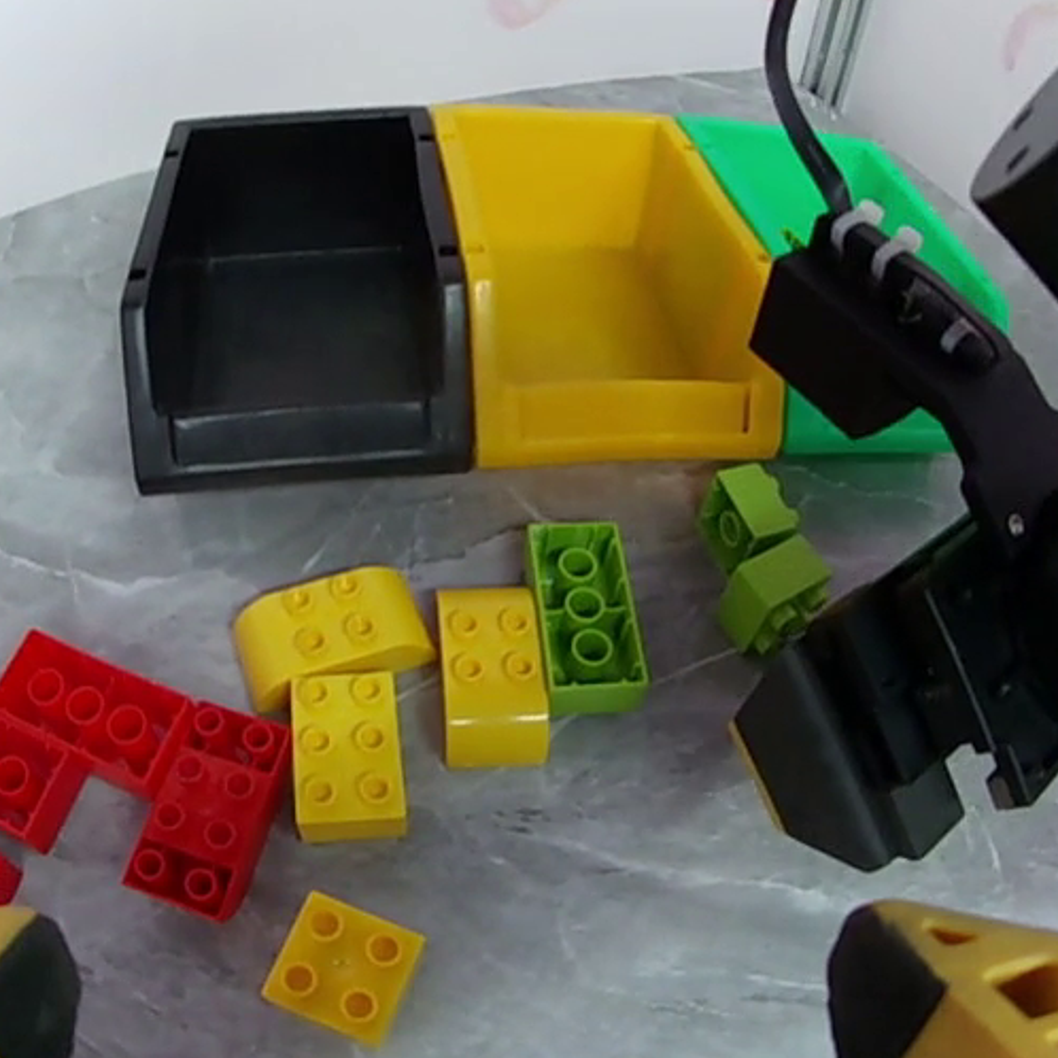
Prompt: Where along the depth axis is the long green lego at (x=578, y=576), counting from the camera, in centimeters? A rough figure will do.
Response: 31 centimeters.

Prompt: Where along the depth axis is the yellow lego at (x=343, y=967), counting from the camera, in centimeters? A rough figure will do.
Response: 20 centimeters.

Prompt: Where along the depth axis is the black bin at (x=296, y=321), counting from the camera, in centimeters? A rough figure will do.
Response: 40 centimeters.

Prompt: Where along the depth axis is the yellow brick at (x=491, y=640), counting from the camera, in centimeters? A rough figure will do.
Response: 28 centimeters.

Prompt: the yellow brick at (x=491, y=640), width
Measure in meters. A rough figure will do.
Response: 0.03 meters.

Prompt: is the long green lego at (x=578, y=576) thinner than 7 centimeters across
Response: Yes.

